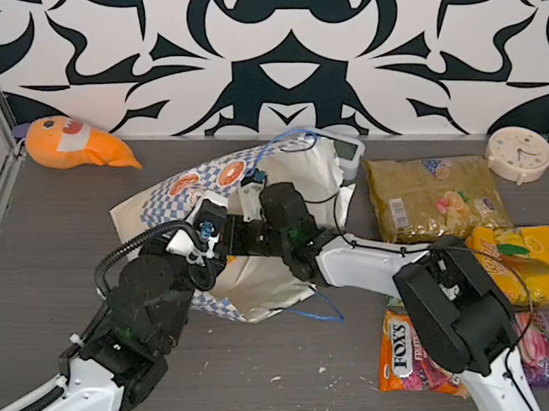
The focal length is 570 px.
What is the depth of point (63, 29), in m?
1.074
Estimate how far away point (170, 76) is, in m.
1.168
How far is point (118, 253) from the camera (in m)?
0.523
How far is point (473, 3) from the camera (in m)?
1.036
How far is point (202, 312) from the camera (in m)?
0.799
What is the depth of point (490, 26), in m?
1.079
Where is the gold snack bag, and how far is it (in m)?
(411, 198), 1.074 m
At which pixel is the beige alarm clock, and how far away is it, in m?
(517, 155), 1.172 m
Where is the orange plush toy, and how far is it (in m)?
(51, 141), 1.124 m
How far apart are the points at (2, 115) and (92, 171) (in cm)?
23.5
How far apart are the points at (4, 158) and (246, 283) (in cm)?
66.3
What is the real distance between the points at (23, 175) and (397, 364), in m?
0.845
